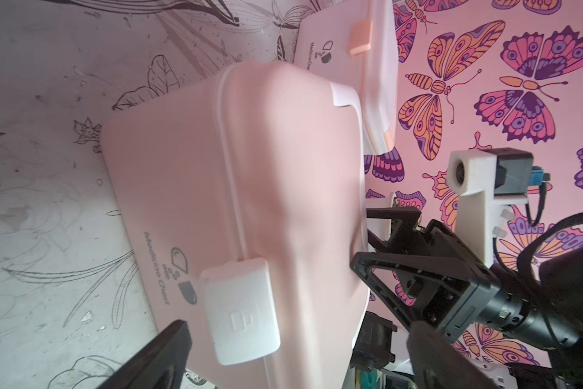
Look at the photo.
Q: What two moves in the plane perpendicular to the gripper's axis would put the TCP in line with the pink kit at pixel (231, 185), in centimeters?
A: 3.0 centimeters to the left, then 4.8 centimeters up.
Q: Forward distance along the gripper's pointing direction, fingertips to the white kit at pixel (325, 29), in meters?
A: Approximately 0.398 meters.
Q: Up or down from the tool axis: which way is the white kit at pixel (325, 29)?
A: Up.
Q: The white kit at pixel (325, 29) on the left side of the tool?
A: No.
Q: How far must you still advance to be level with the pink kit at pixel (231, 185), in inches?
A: Approximately 1.3 inches.
